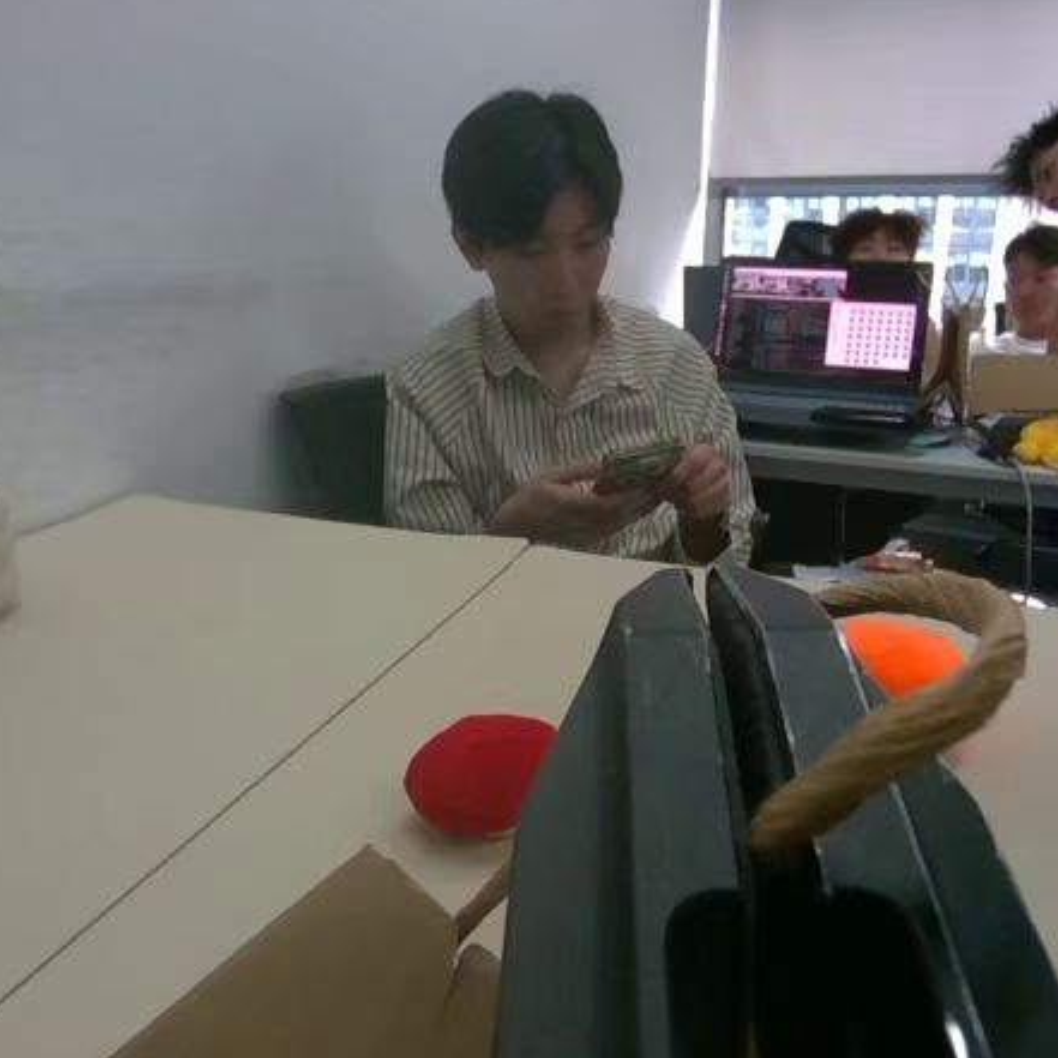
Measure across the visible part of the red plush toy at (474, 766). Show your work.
True span ~ 5.7 cm
Endpoints: (444, 831), (499, 716)
Span in the image = sqrt((499 - 444)**2 + (831 - 716)**2) = 127 px
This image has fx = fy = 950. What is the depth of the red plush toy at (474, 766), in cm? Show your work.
Depth = focal length * true span / span in the image = 950 * 5.7 / 127 = 42.6 cm
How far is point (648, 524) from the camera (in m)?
1.02
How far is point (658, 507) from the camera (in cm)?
101.8
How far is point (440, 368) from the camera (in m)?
1.04
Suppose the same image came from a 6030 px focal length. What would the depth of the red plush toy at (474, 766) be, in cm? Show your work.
Depth = focal length * true span / span in the image = 6030 * 5.7 / 127 = 270.6 cm
